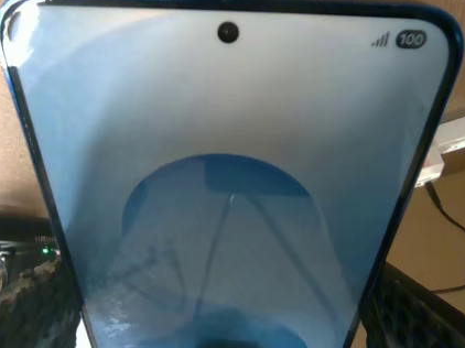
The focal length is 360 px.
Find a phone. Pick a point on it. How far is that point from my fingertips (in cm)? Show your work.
Where the fingertips would meet: at (225, 276), depth ≈ 9.5 cm
Phone: at (231, 111), depth ≈ 6.5 cm
Forward = object depth − fingertip depth = 6.5 − 9.5 = -3.0 cm
Right of the fingertips ≈ 0.1 cm
Down from the fingertips ≈ -4.1 cm
Total distance = √(forward² + right² + down²) = √((-3.0)² + 0.1² + (-4.1)²) = 5.1 cm
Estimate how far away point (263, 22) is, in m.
0.057
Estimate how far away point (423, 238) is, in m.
0.756
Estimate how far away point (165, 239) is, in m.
0.081
